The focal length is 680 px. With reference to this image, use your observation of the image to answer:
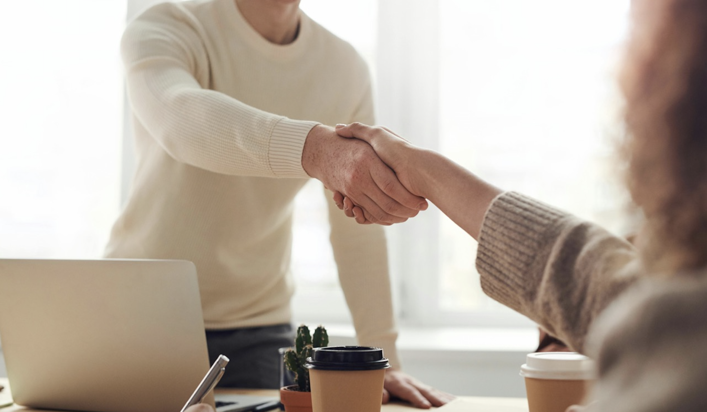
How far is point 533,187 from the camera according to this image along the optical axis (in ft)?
8.01

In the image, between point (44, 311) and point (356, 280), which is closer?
point (44, 311)

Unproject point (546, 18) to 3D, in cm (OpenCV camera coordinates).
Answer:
(69, -67, 244)

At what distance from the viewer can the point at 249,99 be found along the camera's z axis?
166 cm

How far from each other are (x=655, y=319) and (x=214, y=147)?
100 cm

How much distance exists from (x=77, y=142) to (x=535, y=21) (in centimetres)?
181

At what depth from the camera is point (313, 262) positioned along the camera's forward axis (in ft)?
8.59

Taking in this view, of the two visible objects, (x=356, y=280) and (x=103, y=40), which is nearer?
(x=356, y=280)

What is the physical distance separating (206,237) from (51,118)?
1.44 meters

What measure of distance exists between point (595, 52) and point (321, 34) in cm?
113

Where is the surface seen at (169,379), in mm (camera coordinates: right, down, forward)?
(-286, 270, 1053)

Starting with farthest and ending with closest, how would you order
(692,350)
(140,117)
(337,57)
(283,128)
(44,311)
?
(337,57)
(140,117)
(283,128)
(44,311)
(692,350)

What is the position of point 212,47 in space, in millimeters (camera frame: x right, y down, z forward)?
(-338, -382, 1628)

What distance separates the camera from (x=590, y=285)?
0.64 metres

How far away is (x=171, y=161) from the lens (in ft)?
5.20

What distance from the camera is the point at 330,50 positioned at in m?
1.78

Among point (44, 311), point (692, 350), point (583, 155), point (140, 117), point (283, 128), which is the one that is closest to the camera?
point (692, 350)

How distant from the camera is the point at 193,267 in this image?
104cm

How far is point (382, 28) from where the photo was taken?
2553 mm

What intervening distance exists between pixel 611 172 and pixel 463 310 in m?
2.05

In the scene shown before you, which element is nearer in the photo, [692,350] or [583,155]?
[692,350]

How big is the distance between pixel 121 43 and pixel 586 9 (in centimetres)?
165

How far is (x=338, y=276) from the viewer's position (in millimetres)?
1707
